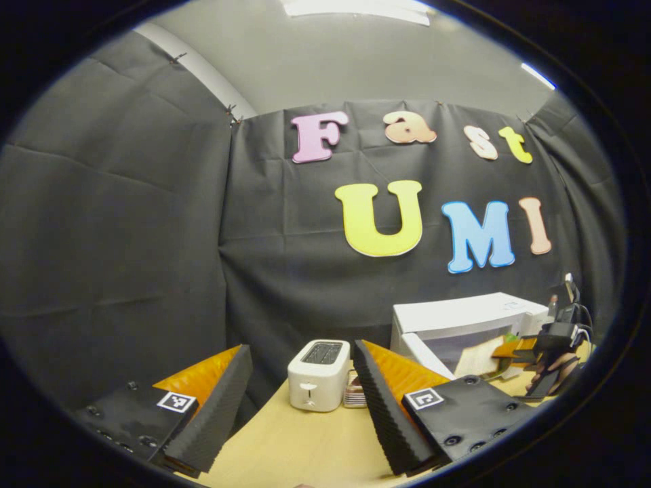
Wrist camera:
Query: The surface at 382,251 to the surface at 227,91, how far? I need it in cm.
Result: Somewhere around 252.6 centimetres.
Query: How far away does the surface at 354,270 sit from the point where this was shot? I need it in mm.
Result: Looks like 802 millimetres.
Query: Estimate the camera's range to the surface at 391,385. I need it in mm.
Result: Maybe 84 millimetres.
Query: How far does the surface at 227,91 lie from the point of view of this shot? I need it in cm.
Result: Depth: 167.3 centimetres.
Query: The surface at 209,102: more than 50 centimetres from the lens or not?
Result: yes
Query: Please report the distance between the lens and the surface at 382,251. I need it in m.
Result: About 0.800 metres.
